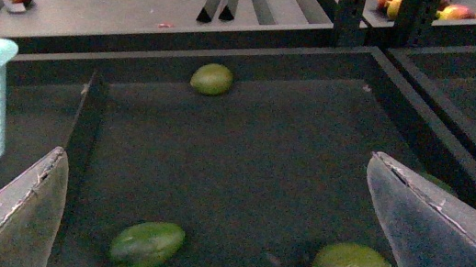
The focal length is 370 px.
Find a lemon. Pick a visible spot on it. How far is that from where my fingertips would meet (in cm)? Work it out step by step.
Where the fingertips would meet: pixel (216, 163), depth ≈ 10.0 cm
Lemon: pixel (212, 79), depth ≈ 77.7 cm
Forward = object depth − fingertip depth = 77.7 − 10.0 = 67.7 cm
Right of the fingertips ≈ 4.4 cm
Down from the fingertips ≈ -2.7 cm
Straight-line distance = √(forward² + right² + down²) = √(67.7² + 4.4² + (-2.7)²) = 67.9 cm
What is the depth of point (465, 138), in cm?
58.1
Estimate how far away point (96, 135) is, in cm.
70.3
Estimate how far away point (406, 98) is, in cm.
67.3
